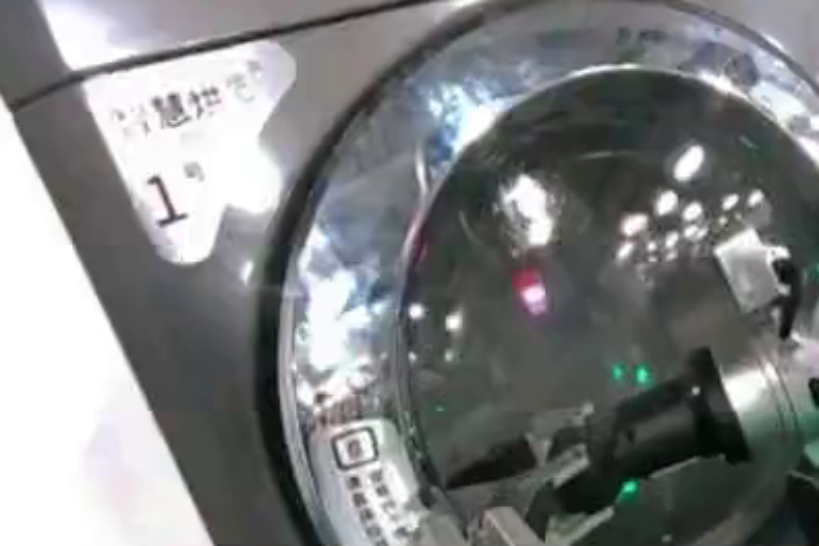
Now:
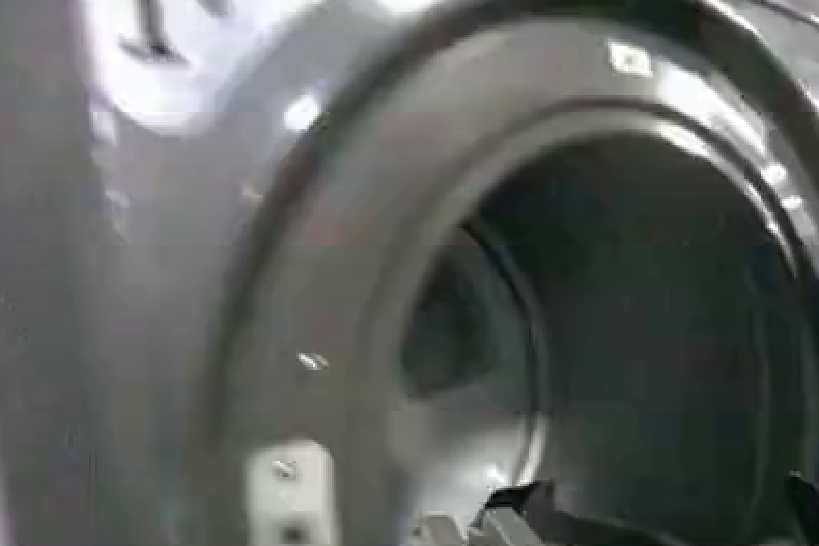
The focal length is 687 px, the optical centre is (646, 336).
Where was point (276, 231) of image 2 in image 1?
[276, 303]
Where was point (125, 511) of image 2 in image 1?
[243, 488]
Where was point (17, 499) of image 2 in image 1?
[192, 489]
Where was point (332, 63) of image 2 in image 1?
[278, 181]
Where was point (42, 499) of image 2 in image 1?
[203, 487]
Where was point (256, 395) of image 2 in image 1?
[295, 407]
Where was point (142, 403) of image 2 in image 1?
[232, 426]
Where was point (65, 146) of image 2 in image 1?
[148, 292]
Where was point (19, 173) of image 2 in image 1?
[134, 314]
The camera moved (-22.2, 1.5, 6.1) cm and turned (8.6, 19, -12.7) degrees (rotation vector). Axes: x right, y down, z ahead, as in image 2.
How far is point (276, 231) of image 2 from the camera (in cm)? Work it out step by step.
Match in image 1: (276, 303)
Lens distortion: small
Corrected for the turn = (276, 303) rotated by (-8.6, -19, 12.7) degrees = (-82, 278)
Parallax in x = -82 - 276 = -358 px
Pixels from centre = -82 - 646 = -728 px
Depth = (focal length * move right - pixels from centre * move ahead) / parallax = (687 * (-22.2) - (-728) * 6.1) / (-358) = (-15251.4 - (-4440.8)) / (-358) = -10810.6 / (-358) = 30.2 cm
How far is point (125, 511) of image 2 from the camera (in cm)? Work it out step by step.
Match in image 1: (243, 488)
Lens distortion: small
Corrected for the turn = (243, 488) rotated by (-8.6, -19, 12.7) degrees = (-238, 511)
Parallax in x = -238 - 125 = -363 px
Pixels from centre = -238 - 646 = -884 px
Depth = (focal length * move right - pixels from centre * move ahead) / parallax = (687 * (-22.2) - (-884) * 6.1) / (-363) = (-15251.4 - (-5392.4)) / (-363) = -9859 / (-363) = 27.2 cm
